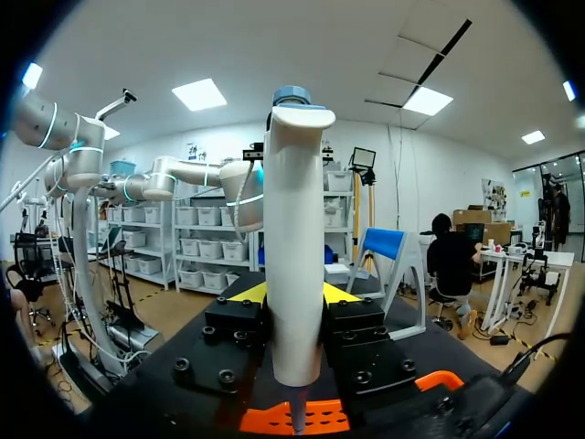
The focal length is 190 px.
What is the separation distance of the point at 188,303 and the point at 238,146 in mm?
2361

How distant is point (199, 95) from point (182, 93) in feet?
0.799

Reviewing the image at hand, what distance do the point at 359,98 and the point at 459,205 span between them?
263.2 cm

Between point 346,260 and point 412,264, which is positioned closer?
point 412,264

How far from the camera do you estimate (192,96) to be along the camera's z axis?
1.893 meters

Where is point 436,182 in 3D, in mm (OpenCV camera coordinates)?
(2435, -539, 2675)

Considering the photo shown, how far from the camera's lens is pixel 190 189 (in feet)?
7.429

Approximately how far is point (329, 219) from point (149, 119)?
10.654 ft

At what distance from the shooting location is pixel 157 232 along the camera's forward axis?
9.072 ft

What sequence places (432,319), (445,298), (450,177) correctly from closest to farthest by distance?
(445,298)
(432,319)
(450,177)

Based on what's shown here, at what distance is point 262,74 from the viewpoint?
5.641 ft

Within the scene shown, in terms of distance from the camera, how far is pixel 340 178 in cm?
219.0

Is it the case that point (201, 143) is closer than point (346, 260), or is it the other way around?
point (346, 260)

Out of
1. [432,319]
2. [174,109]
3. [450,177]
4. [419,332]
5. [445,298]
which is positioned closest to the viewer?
[419,332]

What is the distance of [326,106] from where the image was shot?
2413 millimetres

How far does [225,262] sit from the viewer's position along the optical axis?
2.190m

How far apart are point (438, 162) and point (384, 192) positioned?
1.357 m

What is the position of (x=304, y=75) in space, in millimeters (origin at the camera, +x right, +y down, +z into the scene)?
(96, -1538, 1752)

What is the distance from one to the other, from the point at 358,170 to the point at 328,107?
1138mm

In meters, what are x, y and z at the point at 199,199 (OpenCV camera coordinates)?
(-1.507, -0.214, 2.747)

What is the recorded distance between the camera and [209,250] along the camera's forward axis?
222.3cm

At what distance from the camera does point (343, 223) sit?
8.530 feet

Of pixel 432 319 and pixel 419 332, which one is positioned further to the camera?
pixel 432 319
